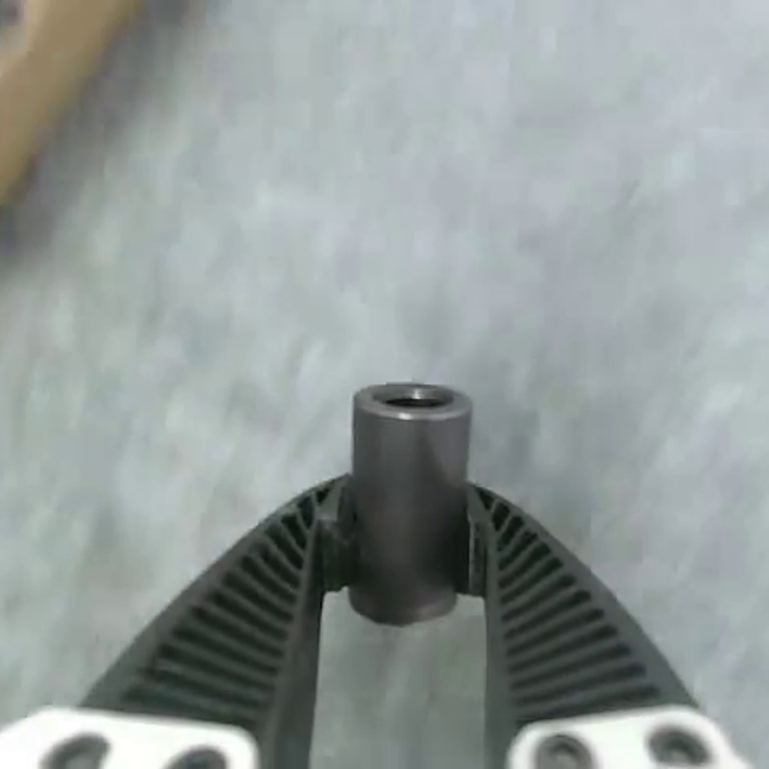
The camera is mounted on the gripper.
Q: For a two-finger grasp, how wide is the dark metal sleeve at column 409, row 457, in metres?
A: 0.02
Q: Compute the depth of the dark metal sleeve at column 409, row 457 in camera coordinates. Measure in metres.
A: 0.11
Q: Estimate the actual length of the dark metal sleeve at column 409, row 457. Measure in metres.
A: 0.04
